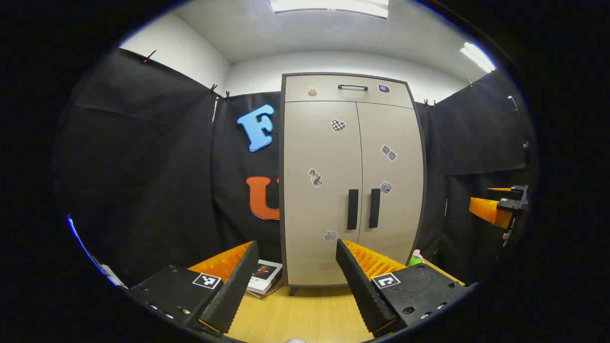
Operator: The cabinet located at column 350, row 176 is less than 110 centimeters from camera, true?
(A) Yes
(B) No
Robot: A
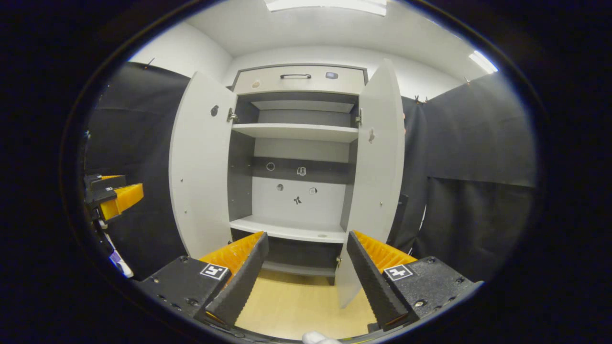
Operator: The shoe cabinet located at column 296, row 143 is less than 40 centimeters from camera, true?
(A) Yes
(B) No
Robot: B
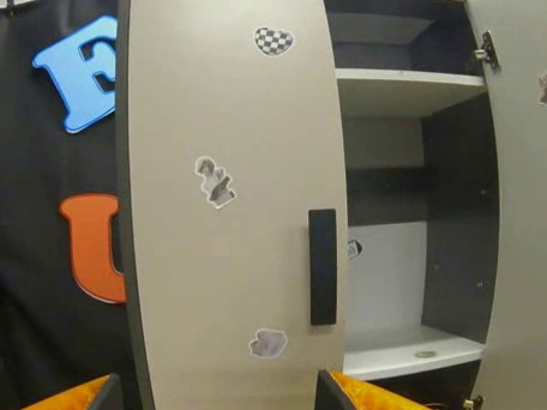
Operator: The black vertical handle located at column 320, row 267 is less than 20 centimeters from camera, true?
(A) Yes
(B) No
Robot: B
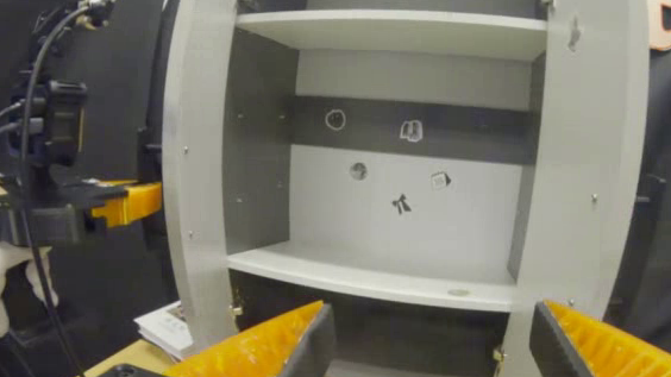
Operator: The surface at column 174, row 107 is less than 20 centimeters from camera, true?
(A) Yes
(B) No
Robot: B
